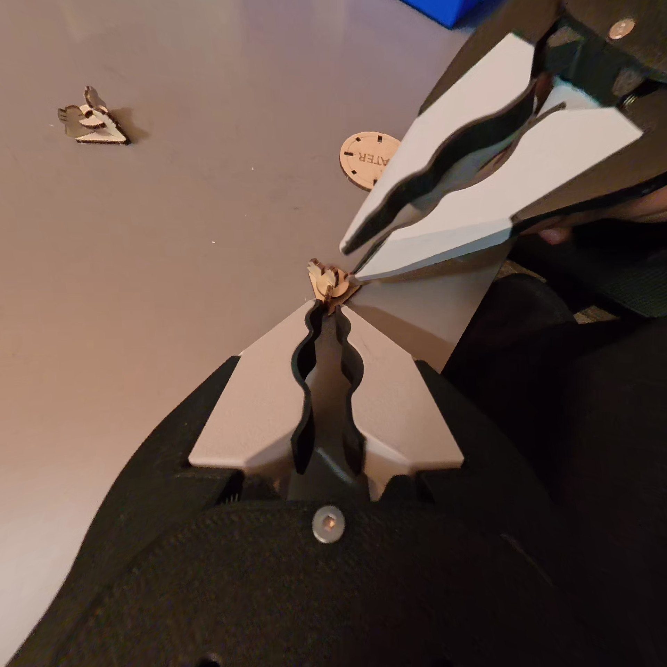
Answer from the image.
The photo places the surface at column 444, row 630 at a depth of 3.9 cm.
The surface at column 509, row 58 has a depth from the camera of 10.5 cm.
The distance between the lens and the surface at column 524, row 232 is 12.3 cm.
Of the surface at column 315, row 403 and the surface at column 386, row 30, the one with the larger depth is the surface at column 386, row 30.
